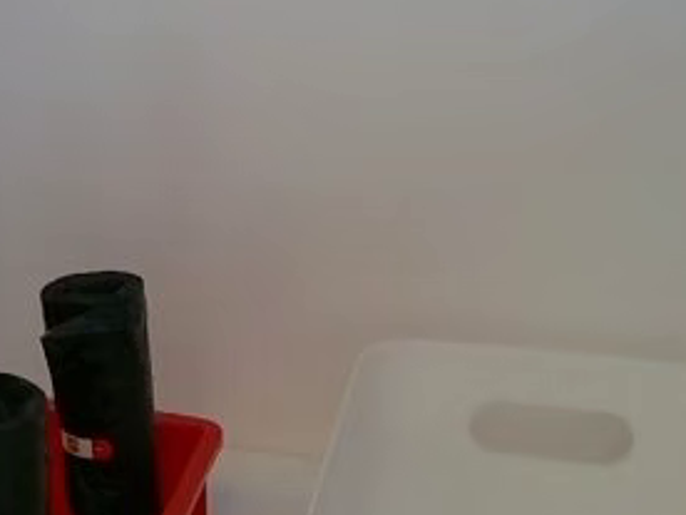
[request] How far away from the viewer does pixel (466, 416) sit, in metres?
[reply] 0.511
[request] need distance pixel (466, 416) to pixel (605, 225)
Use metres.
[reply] 0.127
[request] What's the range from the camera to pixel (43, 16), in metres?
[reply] 0.545
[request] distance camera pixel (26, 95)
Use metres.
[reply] 0.562
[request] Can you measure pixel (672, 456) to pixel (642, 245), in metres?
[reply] 0.112
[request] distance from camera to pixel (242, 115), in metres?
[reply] 0.549
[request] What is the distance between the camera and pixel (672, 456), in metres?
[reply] 0.499
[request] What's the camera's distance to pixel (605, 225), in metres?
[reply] 0.542
